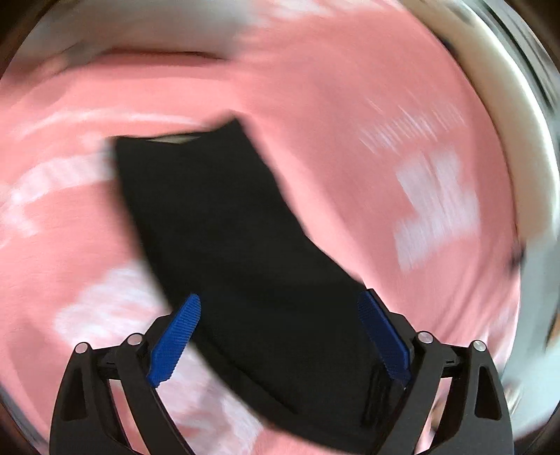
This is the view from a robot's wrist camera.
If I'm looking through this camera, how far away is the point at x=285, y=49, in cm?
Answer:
31.4
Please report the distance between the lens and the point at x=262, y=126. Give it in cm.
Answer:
33.9
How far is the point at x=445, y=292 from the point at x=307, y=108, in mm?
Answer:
547
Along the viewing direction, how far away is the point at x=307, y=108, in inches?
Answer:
13.8
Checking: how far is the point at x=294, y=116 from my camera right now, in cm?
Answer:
35.3
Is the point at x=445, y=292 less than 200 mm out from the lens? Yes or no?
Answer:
no
